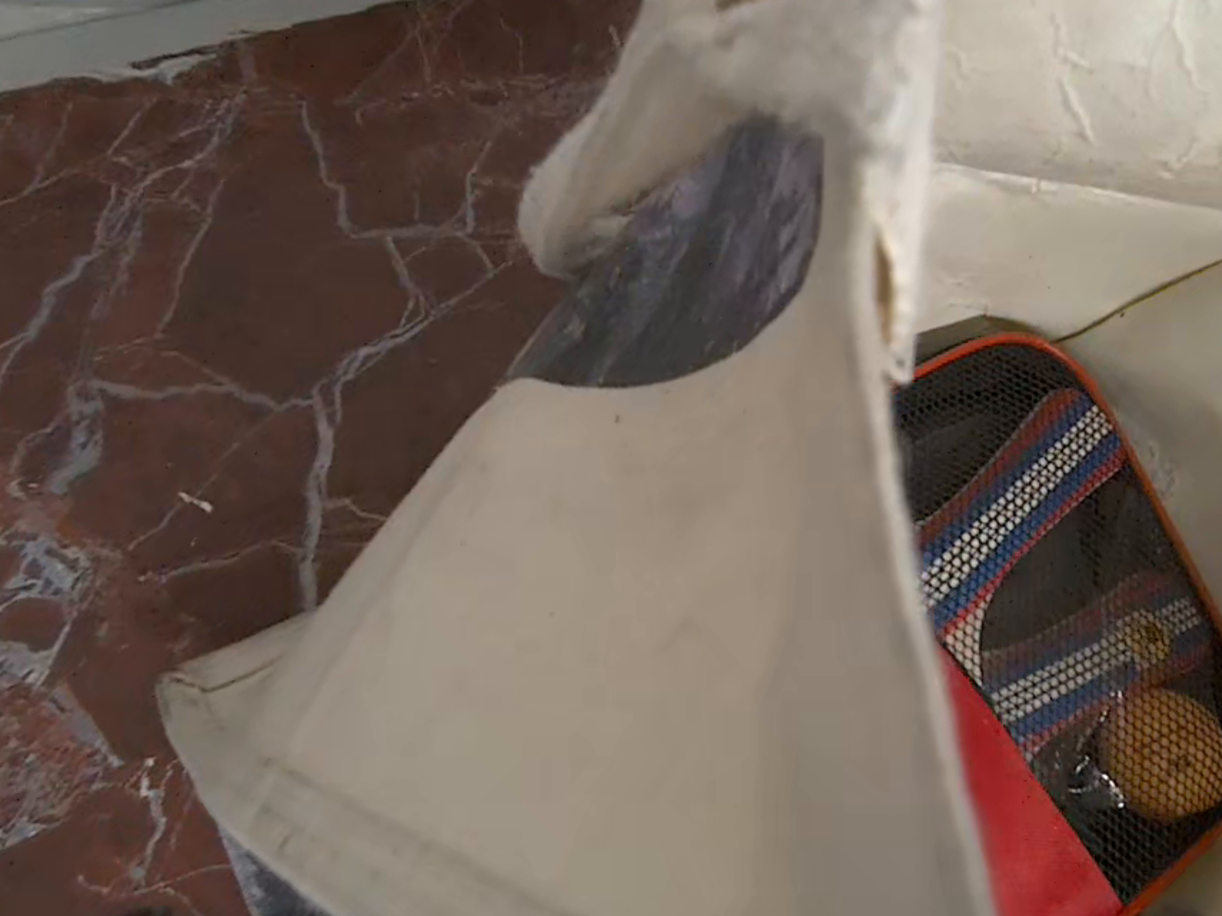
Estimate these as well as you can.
- Does the tan ball at x=1165, y=749 surpass 2.1 cm in width?
Options: No | Yes
- Yes
